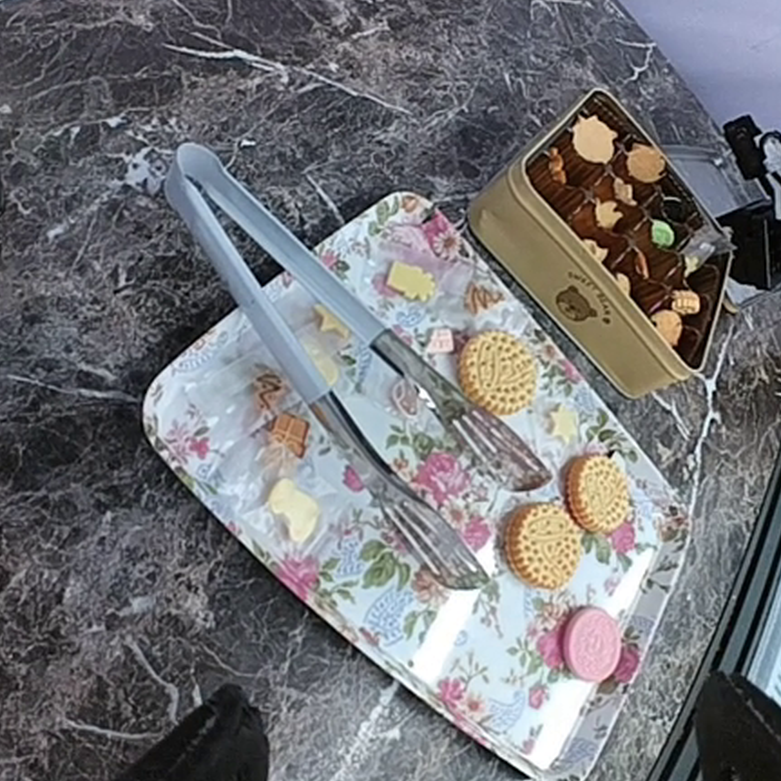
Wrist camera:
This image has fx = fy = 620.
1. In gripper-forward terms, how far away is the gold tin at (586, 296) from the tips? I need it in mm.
312 mm
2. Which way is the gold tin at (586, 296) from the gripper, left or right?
Right
